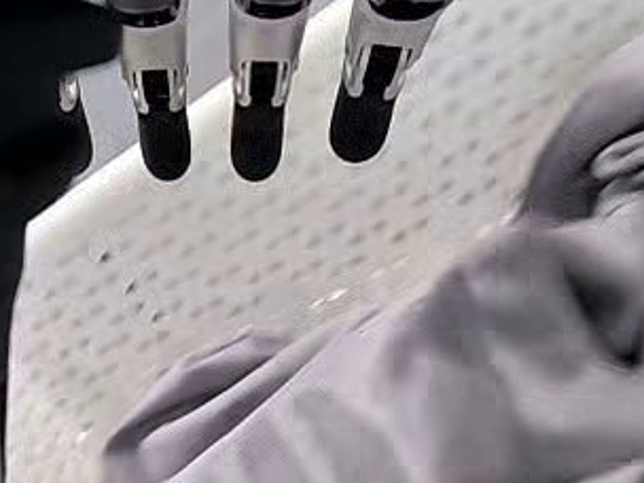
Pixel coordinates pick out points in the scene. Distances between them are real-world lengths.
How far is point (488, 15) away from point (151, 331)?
176 mm

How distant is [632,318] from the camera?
8.12 inches

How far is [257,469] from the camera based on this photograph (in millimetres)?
159

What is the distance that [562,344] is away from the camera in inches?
7.62

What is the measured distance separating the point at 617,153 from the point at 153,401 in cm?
17.1

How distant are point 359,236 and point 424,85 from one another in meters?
0.063

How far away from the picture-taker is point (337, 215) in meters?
0.286

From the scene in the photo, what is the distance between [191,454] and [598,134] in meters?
0.172

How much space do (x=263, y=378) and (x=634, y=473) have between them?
9.4cm

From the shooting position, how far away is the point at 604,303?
211 mm

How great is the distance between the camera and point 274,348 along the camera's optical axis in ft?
0.709

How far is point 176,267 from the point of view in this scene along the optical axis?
26.6cm

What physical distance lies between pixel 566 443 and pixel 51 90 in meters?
0.156

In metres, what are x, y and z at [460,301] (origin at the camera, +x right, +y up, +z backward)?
(0.038, -0.017, -0.196)

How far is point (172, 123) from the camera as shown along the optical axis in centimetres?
16.2

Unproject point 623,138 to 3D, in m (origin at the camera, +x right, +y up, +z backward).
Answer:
(0.096, 0.032, -0.248)

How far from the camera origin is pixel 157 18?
0.434 feet

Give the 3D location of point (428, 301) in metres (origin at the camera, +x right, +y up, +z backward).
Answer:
(0.029, -0.017, -0.195)
